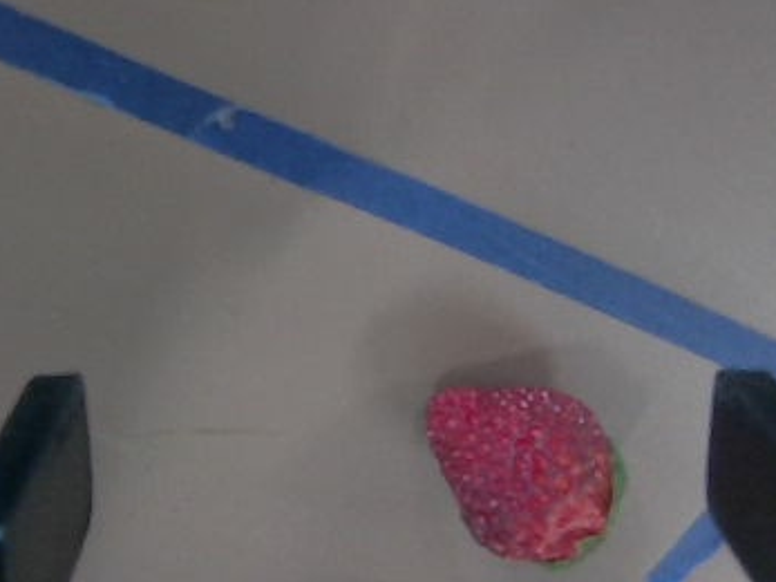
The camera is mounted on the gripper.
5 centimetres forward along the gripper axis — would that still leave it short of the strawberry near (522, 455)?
no

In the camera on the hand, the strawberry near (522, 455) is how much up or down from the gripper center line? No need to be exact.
2 centimetres down

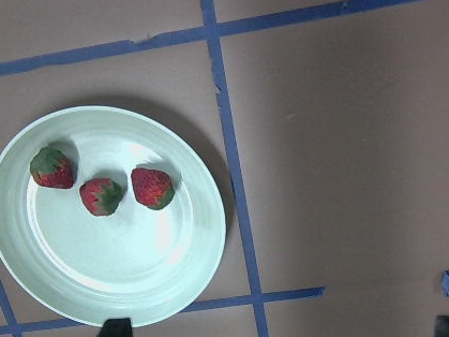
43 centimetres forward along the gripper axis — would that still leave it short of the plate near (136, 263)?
no

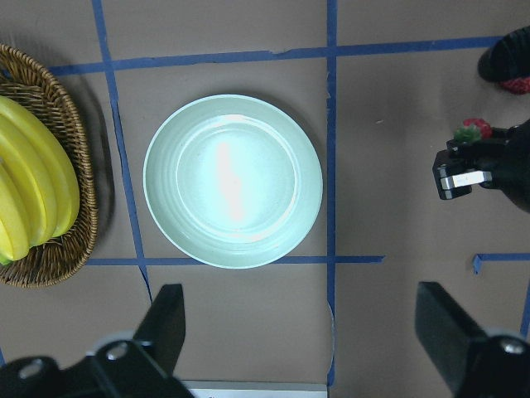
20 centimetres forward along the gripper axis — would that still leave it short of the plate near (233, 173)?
yes

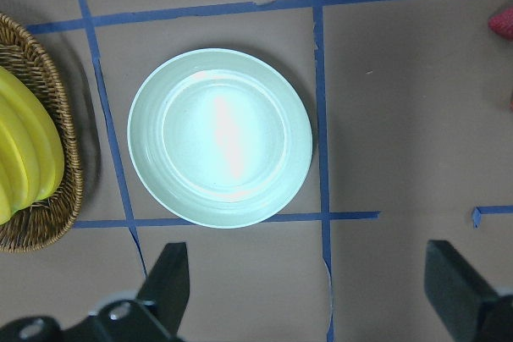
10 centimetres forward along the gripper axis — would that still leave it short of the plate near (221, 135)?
yes

